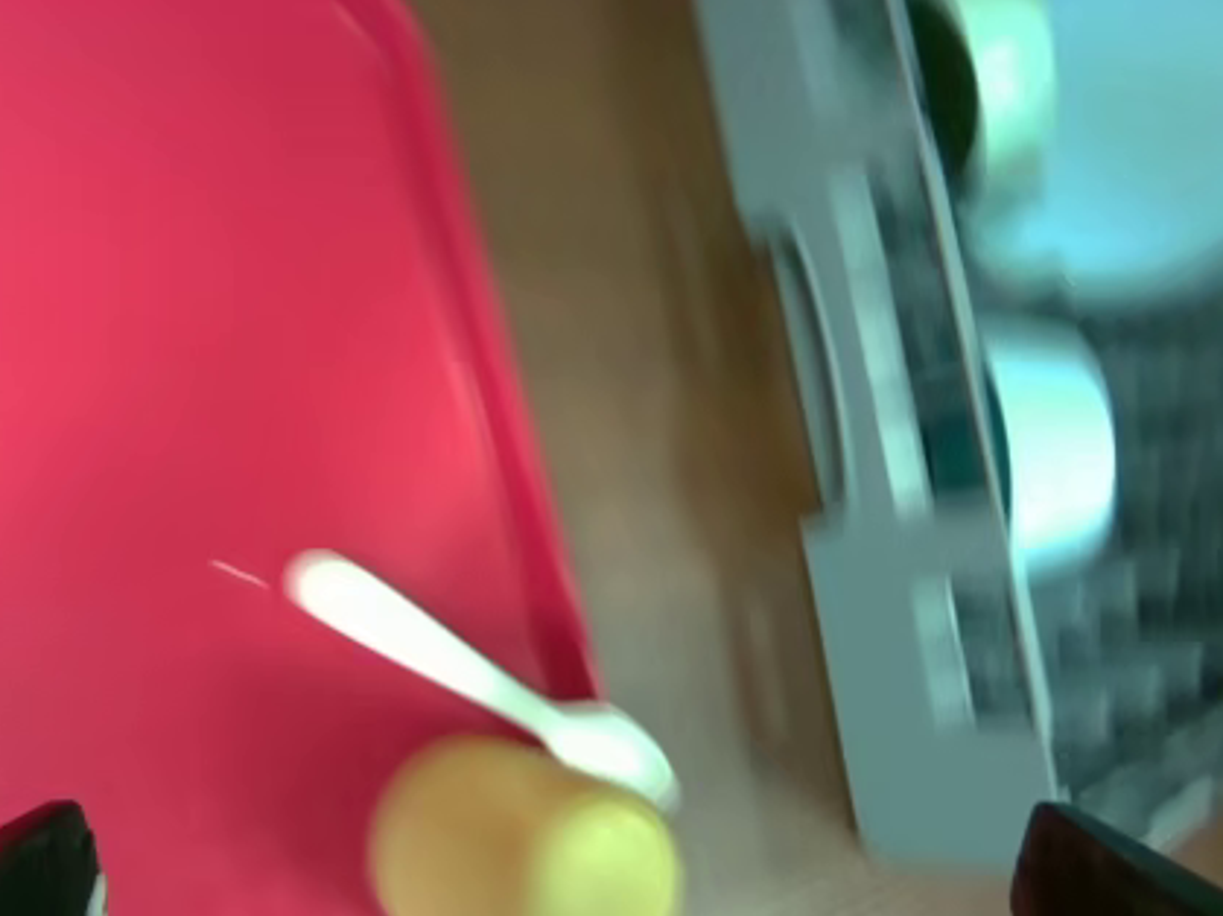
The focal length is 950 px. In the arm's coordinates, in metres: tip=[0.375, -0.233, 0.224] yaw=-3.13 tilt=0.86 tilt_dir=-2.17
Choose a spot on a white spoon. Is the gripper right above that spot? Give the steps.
White spoon: at (585, 733)
Spot straight below the gripper: (135, 756)
Gap right in the image ≈ 0.154 m
Gap up in the image ≈ 0.007 m
Image right, in the arm's axes = (cos(yaw), sin(yaw)) = (cos(-3.13), sin(-3.13)) = (-1.000, -0.012)
Image up, in the arm's axes = (-sin(yaw), cos(yaw)) = (0.012, -1.000)
Move = gap right × image right + gap up × image up = 0.154 × (-1.000, -0.012) + 0.007 × (0.012, -1.000) = (-0.154, -0.009) m
New position = tip + move = (0.375, -0.233) + (-0.154, -0.009) = (0.221, -0.242) m
Distance to move = √((-0.154)² + (-0.009)²) = 0.154 m
Lined up (within 0.02 m)? 0.154 ≥ 0.02, so no
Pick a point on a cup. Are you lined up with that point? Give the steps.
Cup: at (521, 853)
Spot straight below the gripper: (135, 756)
Gap right in the image ≈ 0.093 m
Gap up in the image ≈ -0.025 m
Image right, in the arm's axes = (cos(yaw), sin(yaw)) = (cos(-3.13), sin(-3.13)) = (-1.000, -0.012)
Image up, in the arm's axes = (-sin(yaw), cos(yaw)) = (0.012, -1.000)
Move = gap right × image right + gap up × image up = 0.093 × (-1.000, -0.012) + (-0.025) × (0.012, -1.000) = (-0.093, 0.024) m
New position = tip + move = (0.375, -0.233) + (-0.093, 0.024) = (0.282, -0.209) m
Distance to move = √((-0.093)² + 0.024²) = 0.096 m
Lined up (within 0.02 m)? 0.096 ≥ 0.02, so no
